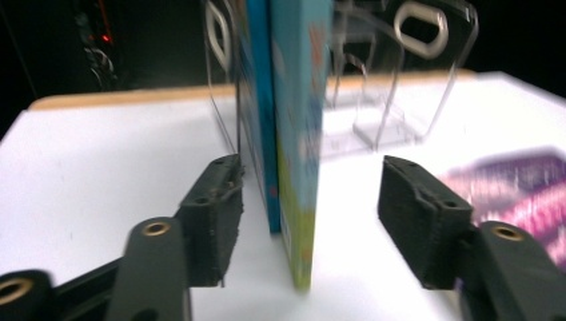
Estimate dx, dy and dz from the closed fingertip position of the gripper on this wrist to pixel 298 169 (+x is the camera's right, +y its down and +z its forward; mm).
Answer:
(-3, -4, 16)

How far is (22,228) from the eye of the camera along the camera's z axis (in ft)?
0.714

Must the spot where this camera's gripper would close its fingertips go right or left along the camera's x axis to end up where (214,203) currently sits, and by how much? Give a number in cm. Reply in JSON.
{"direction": "left", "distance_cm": 2.7}

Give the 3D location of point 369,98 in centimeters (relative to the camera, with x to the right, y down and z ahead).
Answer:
(13.0, -9.6, 44.1)

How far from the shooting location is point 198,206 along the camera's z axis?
0.233ft

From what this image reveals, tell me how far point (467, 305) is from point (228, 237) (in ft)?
0.202

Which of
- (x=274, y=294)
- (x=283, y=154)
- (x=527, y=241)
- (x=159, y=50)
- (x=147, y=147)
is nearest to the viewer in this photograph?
(x=527, y=241)

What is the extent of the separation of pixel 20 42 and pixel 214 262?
1.309m

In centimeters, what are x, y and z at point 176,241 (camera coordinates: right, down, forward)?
(-2.3, 1.7, 6.3)

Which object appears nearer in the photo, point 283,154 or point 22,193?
point 283,154

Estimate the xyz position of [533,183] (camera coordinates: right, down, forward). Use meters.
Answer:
(0.205, 0.019, 0.236)

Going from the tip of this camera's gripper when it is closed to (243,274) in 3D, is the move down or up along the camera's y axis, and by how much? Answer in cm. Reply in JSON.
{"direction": "down", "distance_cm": 7.2}

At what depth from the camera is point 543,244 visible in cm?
19.7

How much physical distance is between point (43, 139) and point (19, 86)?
991 millimetres

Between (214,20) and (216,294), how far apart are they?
0.772 feet

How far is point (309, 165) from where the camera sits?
12.5cm

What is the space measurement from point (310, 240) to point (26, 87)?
1.292 meters

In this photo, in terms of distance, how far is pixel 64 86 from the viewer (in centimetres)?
122.2

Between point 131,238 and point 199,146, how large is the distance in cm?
26.1

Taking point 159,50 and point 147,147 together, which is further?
point 159,50

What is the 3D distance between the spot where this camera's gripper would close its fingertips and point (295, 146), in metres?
0.020

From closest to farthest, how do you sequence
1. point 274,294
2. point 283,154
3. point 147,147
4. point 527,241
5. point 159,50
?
point 527,241
point 283,154
point 274,294
point 147,147
point 159,50

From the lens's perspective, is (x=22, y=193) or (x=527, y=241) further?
(x=22, y=193)

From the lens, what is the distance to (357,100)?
43.2 centimetres

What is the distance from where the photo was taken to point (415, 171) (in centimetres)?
9.0

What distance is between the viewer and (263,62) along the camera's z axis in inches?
5.57

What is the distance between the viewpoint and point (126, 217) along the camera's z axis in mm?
233
